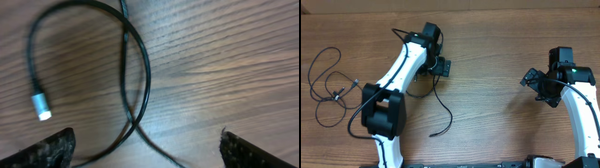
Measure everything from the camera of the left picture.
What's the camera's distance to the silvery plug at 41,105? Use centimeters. 15.4 cm
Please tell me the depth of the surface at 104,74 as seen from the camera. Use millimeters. 157 mm
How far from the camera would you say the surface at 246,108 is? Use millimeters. 196 mm
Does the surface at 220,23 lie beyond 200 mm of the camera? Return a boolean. false
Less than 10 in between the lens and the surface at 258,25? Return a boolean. true
